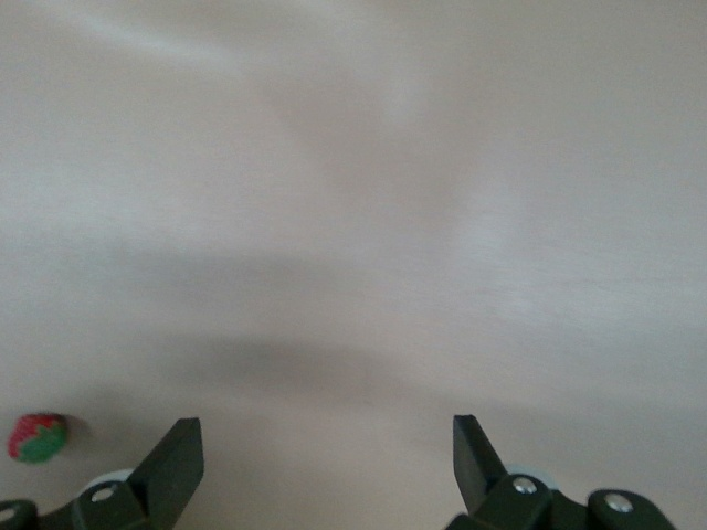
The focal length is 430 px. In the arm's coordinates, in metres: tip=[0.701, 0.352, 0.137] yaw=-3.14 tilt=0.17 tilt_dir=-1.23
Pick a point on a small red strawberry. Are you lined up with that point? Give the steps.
Small red strawberry: pixel (38, 436)
Spot straight below the gripper: (350, 361)
Offset right in the picture ≈ -0.215 m
Offset up in the picture ≈ -0.049 m
Picture right, in the arm's axes = (cos(yaw), sin(yaw)) = (cos(-3.14), sin(-3.14)) = (-1.000, -0.002)
Picture up, in the arm's axes = (-sin(yaw), cos(yaw)) = (0.002, -1.000)
Move = offset right * picture right + offset up * picture up = -0.215 * (-1.000, -0.002) + (-0.049) * (0.002, -1.000) = (0.215, 0.049) m
Goal = tip + move = (0.701, 0.352) + (0.215, 0.049) = (0.916, 0.401) m
Distance to move = sqrt(0.215^2 + 0.049^2) = 0.221 m
Lined up (within 0.02 m)? 0.221 >= 0.02, so no
